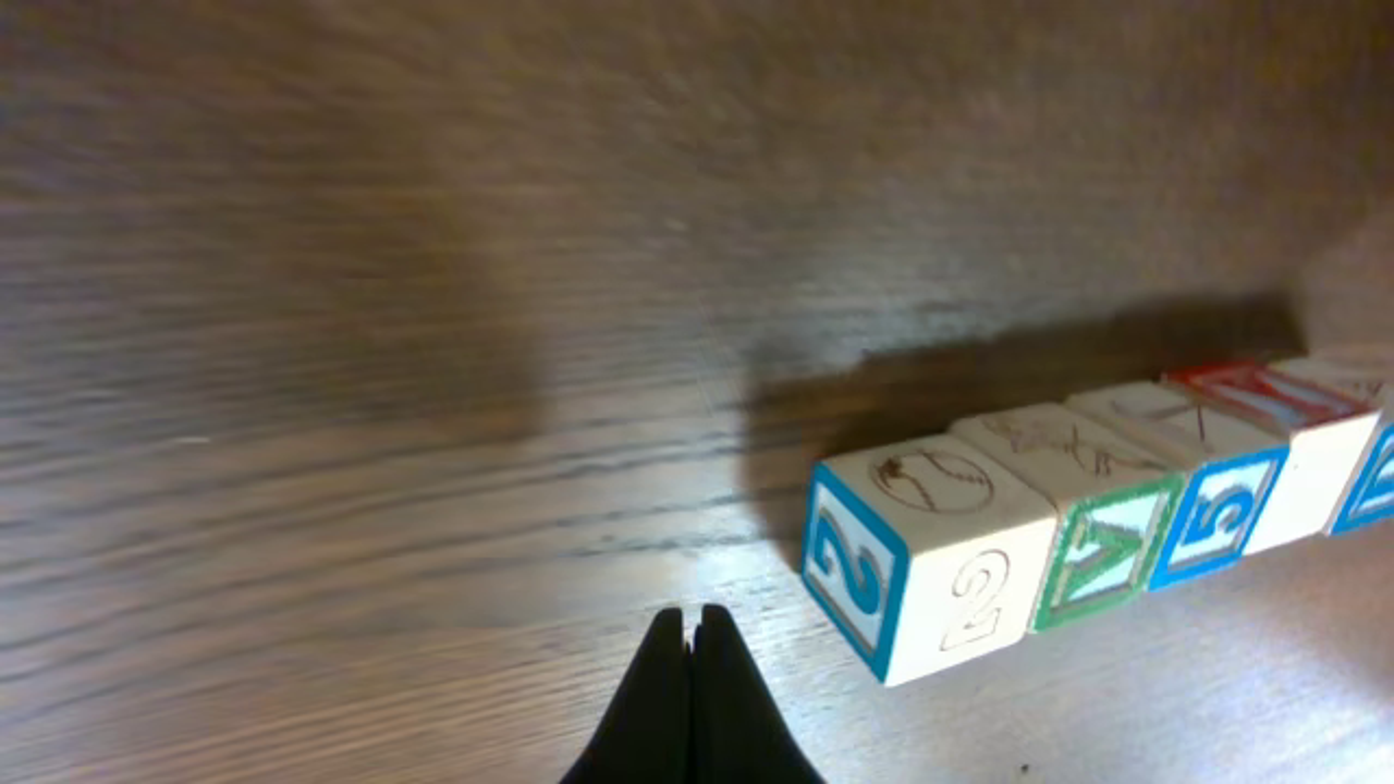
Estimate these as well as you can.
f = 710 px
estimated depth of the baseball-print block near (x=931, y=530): 10.8 centimeters
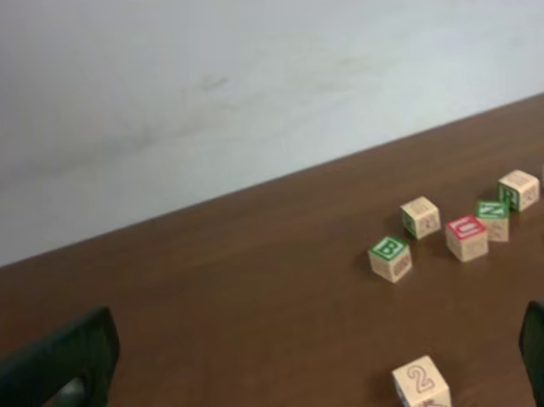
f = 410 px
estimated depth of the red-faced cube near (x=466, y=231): 40.8 centimeters
